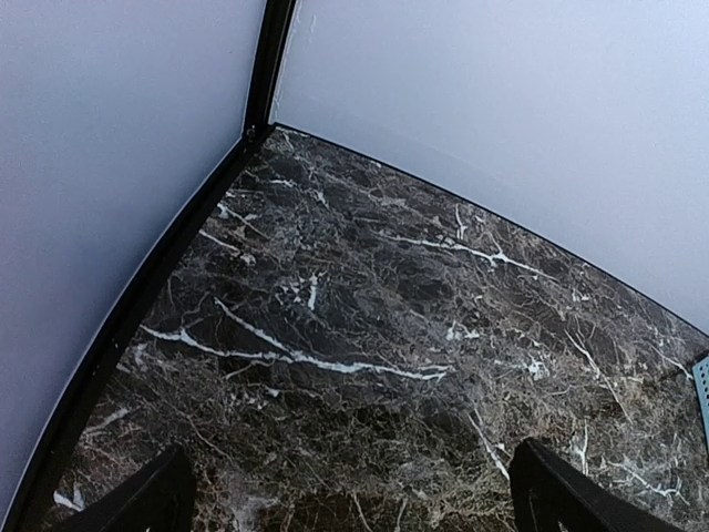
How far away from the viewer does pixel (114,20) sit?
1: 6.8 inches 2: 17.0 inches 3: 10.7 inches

1

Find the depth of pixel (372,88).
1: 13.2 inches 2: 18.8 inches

2

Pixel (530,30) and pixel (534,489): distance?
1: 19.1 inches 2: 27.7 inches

1

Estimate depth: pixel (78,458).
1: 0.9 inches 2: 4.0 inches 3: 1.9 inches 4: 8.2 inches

4

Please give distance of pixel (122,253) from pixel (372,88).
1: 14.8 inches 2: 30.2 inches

1

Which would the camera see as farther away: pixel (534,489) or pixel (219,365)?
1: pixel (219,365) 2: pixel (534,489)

1

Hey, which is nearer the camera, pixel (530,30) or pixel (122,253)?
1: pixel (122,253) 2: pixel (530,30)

1

